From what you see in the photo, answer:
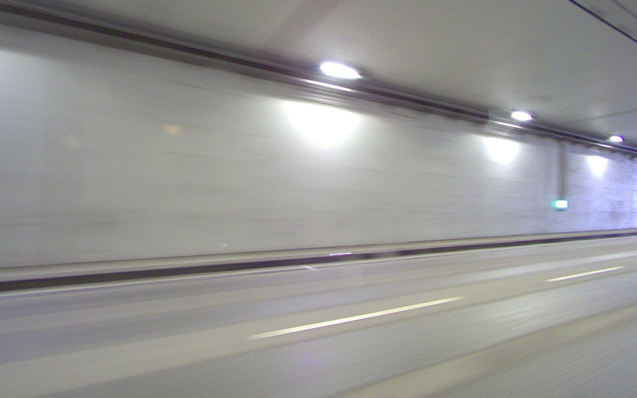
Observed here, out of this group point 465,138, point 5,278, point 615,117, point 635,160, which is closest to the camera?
point 5,278

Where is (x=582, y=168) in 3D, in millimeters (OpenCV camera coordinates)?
(13785, -1525, 17734)

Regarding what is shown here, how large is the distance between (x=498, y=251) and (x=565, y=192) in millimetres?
9299

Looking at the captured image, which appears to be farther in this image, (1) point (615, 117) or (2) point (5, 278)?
(1) point (615, 117)

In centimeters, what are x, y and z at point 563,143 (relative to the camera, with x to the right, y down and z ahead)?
(1206, -265, 1676)

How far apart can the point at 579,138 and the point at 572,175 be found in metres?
1.94

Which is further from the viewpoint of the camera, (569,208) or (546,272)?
(569,208)

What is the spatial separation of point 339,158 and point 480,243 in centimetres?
566

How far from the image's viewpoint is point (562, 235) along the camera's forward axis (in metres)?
14.1

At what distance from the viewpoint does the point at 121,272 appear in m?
7.05

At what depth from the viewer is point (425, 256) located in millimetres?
9577

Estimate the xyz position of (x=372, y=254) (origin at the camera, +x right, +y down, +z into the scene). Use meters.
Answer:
(1.42, 1.40, 8.98)

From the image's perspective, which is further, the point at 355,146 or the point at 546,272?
the point at 355,146

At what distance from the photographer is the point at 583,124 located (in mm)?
15592

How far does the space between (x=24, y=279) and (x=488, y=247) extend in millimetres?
12105

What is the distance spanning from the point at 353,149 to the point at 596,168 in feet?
53.5

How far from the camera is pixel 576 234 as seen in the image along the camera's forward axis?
593 inches

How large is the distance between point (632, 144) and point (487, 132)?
563 inches

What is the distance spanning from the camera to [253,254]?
8716mm

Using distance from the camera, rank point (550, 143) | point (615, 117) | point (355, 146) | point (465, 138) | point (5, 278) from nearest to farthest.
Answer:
point (5, 278)
point (355, 146)
point (465, 138)
point (615, 117)
point (550, 143)

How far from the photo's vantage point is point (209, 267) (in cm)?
732

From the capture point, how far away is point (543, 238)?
13.1 metres

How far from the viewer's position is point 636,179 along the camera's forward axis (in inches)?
836
